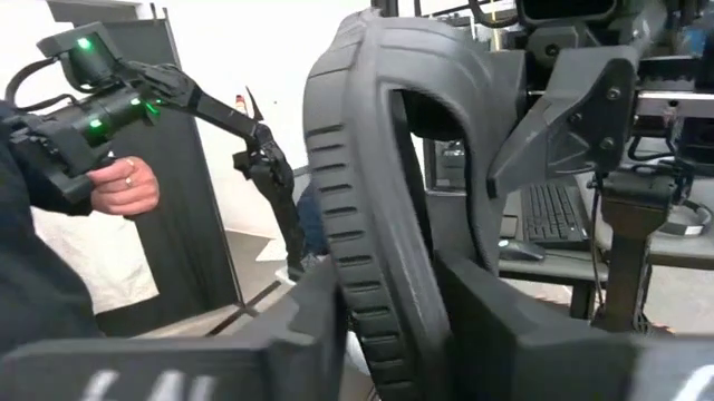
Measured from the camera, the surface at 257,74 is 107.8in away.
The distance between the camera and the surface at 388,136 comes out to 3.0in.
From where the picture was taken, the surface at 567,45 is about 7.0in away.
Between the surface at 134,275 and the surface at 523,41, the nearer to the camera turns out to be the surface at 523,41.
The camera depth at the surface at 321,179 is 3.1in.
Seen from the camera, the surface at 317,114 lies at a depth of 3.1in.
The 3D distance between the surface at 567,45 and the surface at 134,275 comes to 98.1in.
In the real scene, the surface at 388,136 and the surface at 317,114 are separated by 0.6in, point to point.
